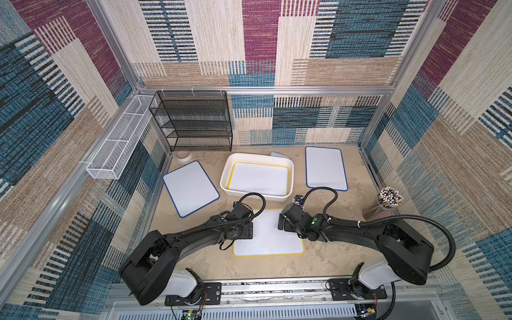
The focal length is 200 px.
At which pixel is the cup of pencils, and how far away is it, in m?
(386, 197), 0.794 m
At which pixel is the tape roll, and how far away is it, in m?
(183, 155), 1.186 m
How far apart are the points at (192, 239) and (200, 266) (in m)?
0.382
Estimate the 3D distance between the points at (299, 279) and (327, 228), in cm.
32.1
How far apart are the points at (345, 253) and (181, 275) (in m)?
0.638
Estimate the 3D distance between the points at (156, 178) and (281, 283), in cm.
84.4
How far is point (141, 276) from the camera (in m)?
0.431
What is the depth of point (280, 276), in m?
0.790
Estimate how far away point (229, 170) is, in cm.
110.3
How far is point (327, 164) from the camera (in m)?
1.145
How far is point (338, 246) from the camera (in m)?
0.860
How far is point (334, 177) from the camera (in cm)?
107.8
